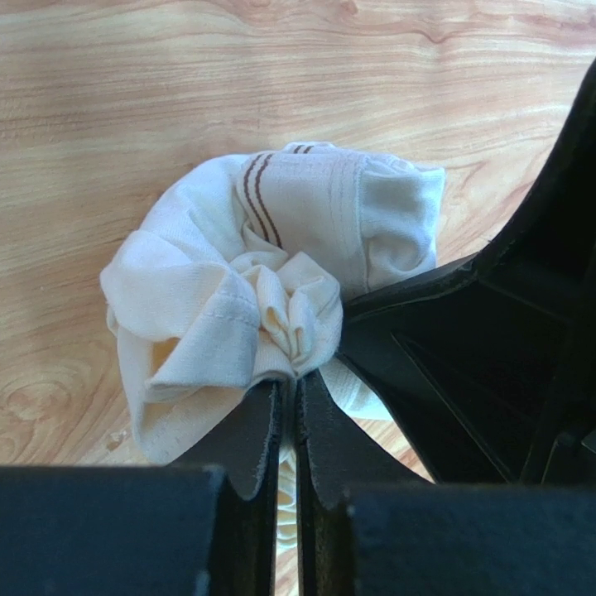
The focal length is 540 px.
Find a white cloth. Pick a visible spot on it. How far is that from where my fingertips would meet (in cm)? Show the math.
Where the fingertips would meet: pixel (290, 371), depth ≈ 14.9 cm
White cloth: pixel (295, 226), depth ≈ 13.9 cm
Ahead = object depth − fingertip depth = 13.9 − 14.9 = -1.0 cm
Right of the fingertips ≈ 0.1 cm
Down from the fingertips ≈ -3.9 cm
Distance = √(ahead² + right² + down²) = √((-1.0)² + 0.1² + (-3.9)²) = 4.0 cm
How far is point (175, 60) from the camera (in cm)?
15.6
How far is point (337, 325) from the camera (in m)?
0.132
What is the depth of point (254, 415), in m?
0.103
